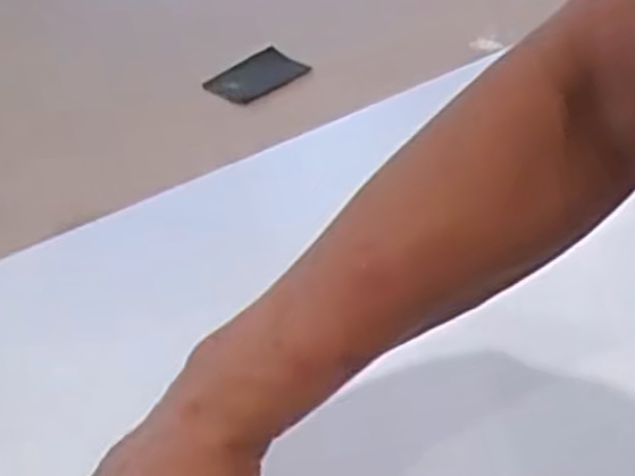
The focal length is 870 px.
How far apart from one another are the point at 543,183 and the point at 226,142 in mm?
675

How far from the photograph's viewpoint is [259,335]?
15.56 inches

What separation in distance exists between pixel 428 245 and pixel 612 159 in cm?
8.4

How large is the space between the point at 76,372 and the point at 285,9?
0.793 metres

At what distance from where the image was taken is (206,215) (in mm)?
804

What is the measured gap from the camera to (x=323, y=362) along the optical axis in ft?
1.249

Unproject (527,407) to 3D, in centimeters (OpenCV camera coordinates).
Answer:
(13.5, 10.8, 56.6)

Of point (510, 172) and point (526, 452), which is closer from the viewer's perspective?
point (510, 172)

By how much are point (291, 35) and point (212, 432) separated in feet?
3.724

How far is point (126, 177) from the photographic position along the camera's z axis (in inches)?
39.29

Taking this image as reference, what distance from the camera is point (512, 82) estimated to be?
37.3 cm

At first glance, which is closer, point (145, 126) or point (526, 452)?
point (526, 452)

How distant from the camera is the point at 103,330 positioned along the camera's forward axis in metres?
0.775

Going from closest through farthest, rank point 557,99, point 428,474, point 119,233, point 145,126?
point 557,99, point 428,474, point 119,233, point 145,126

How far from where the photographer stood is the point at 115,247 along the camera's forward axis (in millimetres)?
767

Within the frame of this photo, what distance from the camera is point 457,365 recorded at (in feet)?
1.929

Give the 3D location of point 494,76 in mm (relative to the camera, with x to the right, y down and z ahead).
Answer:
(79, -72, 380)

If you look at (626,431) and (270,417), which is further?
(626,431)

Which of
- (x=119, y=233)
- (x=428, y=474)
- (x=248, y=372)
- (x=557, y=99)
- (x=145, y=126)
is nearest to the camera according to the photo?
(x=557, y=99)

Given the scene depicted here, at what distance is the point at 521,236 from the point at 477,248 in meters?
0.019

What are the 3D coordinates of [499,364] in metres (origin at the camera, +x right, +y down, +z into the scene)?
(0.122, 0.084, 0.588)

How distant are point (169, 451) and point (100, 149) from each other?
2.063ft

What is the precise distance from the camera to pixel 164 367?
31.68 inches
